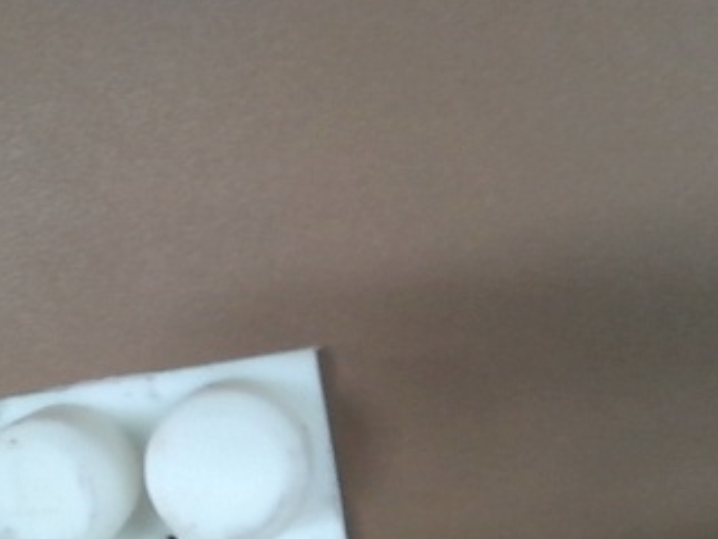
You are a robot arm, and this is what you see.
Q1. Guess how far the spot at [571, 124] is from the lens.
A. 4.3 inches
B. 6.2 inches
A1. B.

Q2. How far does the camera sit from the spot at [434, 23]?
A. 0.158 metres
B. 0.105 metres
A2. A.

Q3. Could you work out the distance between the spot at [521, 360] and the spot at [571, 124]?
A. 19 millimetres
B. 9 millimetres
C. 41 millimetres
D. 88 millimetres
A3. C.

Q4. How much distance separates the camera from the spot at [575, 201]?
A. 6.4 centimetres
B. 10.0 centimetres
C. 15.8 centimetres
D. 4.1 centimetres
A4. C.

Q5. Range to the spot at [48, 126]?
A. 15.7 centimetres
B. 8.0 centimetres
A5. A.

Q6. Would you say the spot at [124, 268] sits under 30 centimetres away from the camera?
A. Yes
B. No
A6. A.

